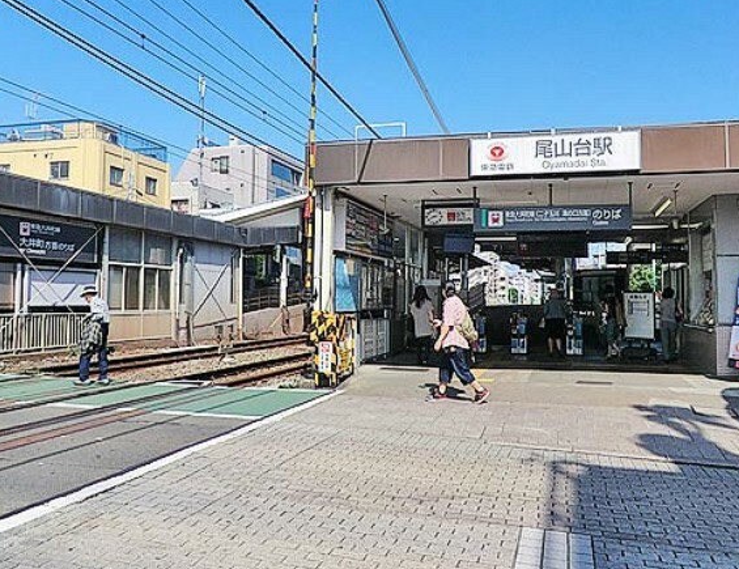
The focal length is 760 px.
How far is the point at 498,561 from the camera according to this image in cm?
467

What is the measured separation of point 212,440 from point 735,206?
1086 cm

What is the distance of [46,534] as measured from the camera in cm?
496

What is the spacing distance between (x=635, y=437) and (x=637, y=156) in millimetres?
5105

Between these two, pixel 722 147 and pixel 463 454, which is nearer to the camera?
pixel 463 454

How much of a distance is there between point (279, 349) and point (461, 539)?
18.4 m

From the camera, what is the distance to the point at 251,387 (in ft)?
42.7

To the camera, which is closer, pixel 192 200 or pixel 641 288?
pixel 641 288

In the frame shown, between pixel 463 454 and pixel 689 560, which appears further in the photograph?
pixel 463 454

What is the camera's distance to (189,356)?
19180 millimetres

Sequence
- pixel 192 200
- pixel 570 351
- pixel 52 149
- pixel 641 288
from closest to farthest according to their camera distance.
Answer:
pixel 570 351 → pixel 641 288 → pixel 52 149 → pixel 192 200

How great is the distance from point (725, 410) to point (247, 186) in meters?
58.5

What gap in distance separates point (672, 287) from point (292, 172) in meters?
57.2

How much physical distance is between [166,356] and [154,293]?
354 centimetres

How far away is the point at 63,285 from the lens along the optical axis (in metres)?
18.1

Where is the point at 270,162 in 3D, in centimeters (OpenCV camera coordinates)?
(-893, -1093, 6737)

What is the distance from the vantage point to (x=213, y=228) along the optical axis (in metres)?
24.1

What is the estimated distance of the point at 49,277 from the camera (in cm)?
1753

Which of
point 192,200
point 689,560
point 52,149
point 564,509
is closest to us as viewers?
point 689,560

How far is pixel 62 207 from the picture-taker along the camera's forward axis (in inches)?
680

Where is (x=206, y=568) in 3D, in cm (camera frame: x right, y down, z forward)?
(-95, 164, 443)

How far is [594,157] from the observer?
1203cm

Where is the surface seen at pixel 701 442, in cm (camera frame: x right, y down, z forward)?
(365, 173, 843)
